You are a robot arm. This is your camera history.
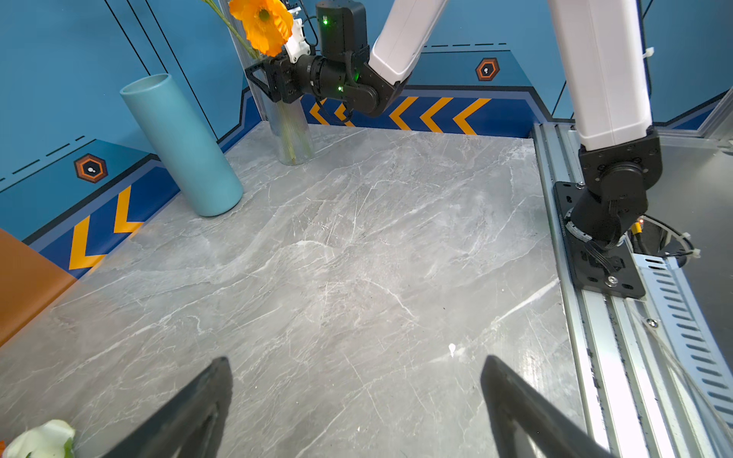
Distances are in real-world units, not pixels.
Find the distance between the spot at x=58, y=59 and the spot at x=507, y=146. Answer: roughly 79.7 cm
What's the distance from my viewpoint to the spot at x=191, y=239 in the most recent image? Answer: roughly 46.1 cm
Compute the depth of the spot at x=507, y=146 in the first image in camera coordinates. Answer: roughly 54.0 cm
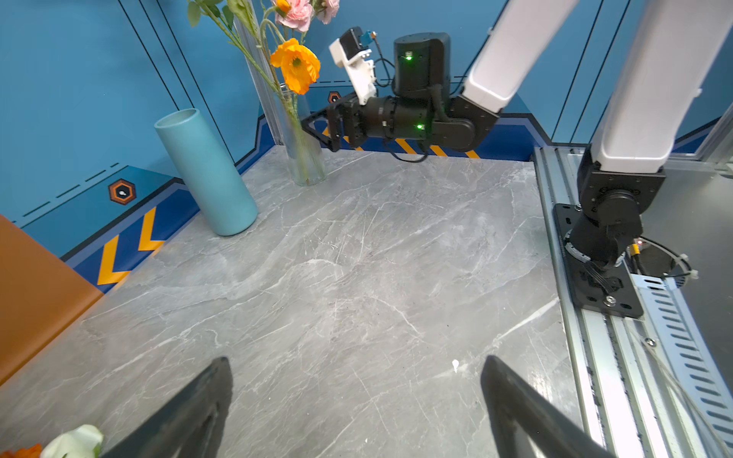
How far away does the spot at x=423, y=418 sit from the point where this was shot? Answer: roughly 27.6 cm
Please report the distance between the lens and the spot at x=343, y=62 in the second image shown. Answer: roughly 37.7 cm
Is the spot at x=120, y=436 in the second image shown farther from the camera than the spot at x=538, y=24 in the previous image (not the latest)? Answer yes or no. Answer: no
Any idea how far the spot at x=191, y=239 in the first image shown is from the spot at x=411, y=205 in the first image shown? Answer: roughly 39.8 cm
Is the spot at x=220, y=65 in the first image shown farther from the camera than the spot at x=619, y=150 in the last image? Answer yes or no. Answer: yes
